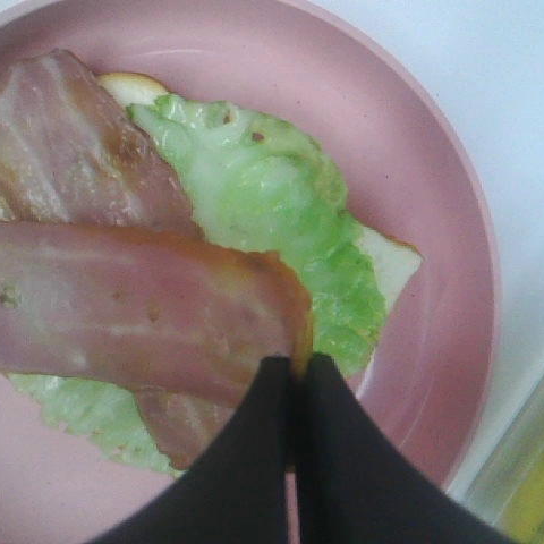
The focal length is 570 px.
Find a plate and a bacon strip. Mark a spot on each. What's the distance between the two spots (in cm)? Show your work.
Plate: at (16, 481), depth ≈ 18.4 cm
Bacon strip: at (134, 308), depth ≈ 14.0 cm
Offset across the image ≈ 7.8 cm
Depth offset = 18.4 - 14.0 = 4.4 cm
Distance = √(offset across the image² + depth offset²) = √(7.8² + 4.4²) = 9.0 cm
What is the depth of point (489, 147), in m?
0.230
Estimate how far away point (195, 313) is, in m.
0.140
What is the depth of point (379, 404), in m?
0.216
